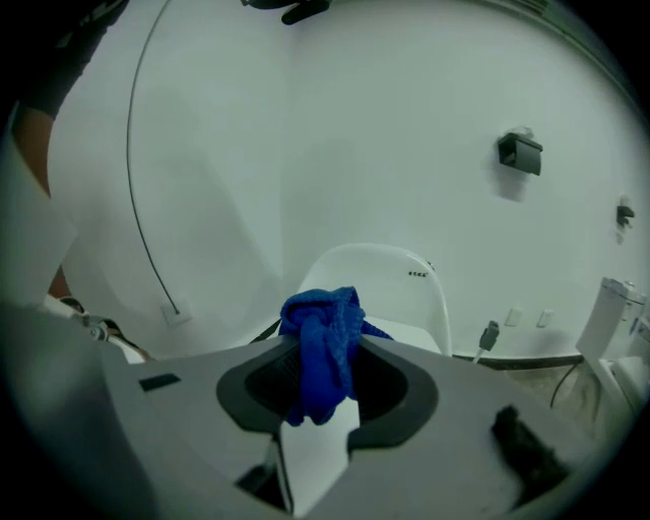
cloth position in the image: (322,351)
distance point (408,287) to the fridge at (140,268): Not in the image
